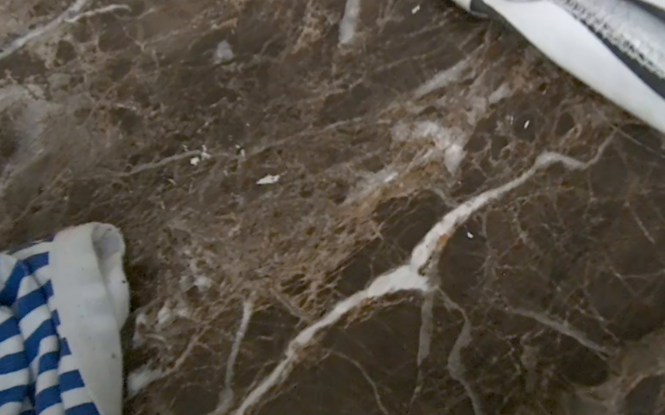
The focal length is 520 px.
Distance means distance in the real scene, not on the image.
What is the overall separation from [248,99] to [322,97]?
1.05 inches

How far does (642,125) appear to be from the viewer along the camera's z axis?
0.460 ft

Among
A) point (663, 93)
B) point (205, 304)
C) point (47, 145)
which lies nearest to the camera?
point (663, 93)

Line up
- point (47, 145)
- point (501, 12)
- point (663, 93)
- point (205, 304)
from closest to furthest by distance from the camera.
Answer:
point (663, 93), point (501, 12), point (205, 304), point (47, 145)

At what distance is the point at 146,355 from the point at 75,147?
0.077m

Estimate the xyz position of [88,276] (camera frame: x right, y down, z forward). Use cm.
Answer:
(-6.8, 1.9, 17.7)

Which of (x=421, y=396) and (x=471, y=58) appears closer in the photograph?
(x=421, y=396)

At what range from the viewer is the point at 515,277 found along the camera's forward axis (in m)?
0.143

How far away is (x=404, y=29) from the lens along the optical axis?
17.8 cm

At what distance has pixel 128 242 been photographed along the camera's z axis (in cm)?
19.5

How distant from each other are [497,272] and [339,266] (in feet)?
0.160

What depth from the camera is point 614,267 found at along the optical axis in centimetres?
13.3

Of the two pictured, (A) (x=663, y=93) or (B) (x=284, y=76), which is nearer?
(A) (x=663, y=93)

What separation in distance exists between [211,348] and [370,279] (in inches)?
2.09

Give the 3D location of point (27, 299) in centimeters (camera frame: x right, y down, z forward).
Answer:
(-8.4, 2.5, 17.8)

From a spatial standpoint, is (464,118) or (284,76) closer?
(464,118)

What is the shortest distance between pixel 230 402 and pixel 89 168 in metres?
0.094

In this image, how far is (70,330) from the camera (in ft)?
0.557

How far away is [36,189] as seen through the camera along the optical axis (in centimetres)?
21.4

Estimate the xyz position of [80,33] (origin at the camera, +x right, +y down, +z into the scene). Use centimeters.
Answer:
(-8.9, -6.0, 22.7)

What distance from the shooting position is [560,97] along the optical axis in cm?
15.2

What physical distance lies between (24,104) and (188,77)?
0.065 meters

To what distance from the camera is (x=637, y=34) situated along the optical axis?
0.130 metres
